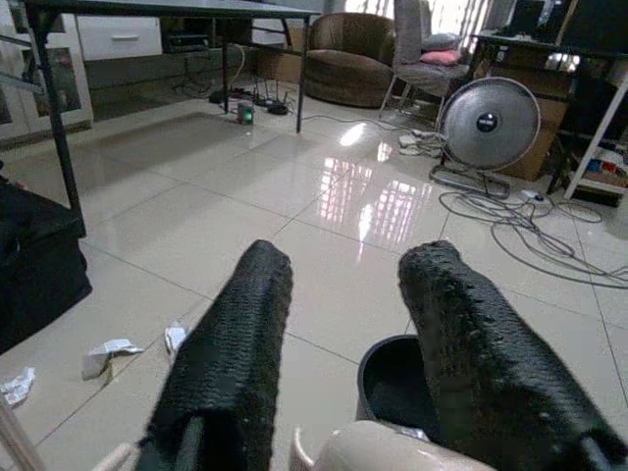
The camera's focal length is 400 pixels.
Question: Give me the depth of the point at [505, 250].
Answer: 1.46 m

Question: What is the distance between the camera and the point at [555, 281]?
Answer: 1.32 m

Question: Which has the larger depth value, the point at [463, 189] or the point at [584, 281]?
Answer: The point at [463, 189]

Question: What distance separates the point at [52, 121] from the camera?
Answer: 1.16 m

